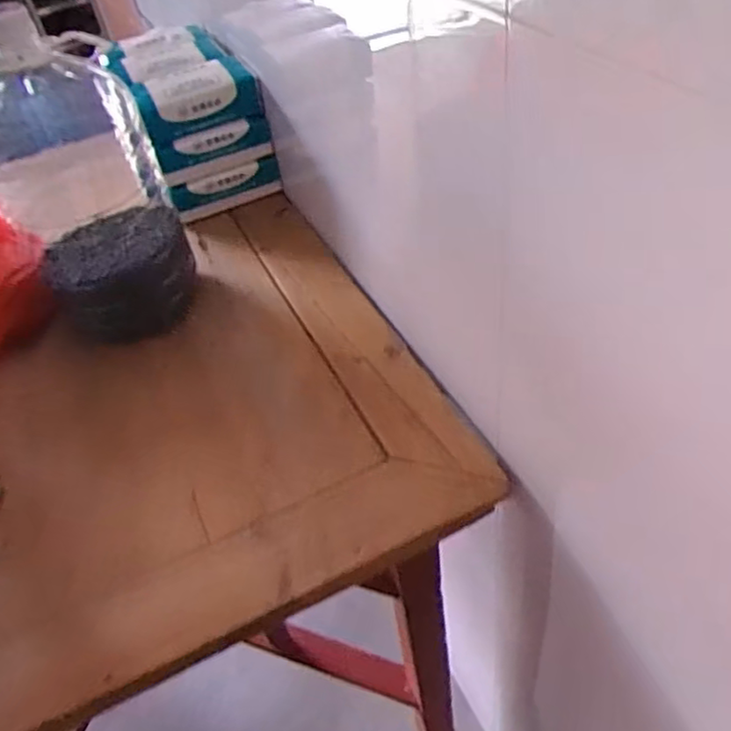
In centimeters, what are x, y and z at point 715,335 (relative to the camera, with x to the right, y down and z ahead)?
(37.9, -3.3, 72.1)

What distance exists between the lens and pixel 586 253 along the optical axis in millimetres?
808

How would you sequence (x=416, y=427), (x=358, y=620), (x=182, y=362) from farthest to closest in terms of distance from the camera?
1. (x=358, y=620)
2. (x=182, y=362)
3. (x=416, y=427)

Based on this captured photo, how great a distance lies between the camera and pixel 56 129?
0.770 metres

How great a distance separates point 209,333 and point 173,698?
79.3cm

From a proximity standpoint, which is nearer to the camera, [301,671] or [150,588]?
[150,588]

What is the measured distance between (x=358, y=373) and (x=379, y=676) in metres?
0.814

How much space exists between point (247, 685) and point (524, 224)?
96.7cm

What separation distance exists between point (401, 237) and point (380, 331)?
212 millimetres

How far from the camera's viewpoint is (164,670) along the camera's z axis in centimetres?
52.0

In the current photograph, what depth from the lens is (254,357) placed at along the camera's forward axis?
28.48 inches

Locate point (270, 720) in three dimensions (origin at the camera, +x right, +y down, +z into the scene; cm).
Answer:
(-17.8, 66.1, 124.2)

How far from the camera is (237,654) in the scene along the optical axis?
1.231m

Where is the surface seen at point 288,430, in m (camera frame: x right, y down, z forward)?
(-0.075, 0.063, 0.650)

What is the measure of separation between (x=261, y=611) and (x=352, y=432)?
0.599 ft

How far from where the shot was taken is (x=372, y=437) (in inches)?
24.90

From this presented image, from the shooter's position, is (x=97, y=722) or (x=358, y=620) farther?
(x=358, y=620)

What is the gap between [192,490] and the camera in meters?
0.623

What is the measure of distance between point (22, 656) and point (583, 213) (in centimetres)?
79.9

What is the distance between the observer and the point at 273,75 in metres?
0.841

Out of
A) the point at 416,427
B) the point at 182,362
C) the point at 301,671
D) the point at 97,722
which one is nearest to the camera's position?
the point at 416,427

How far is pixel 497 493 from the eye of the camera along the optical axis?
563 millimetres

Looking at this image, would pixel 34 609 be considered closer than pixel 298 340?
Yes
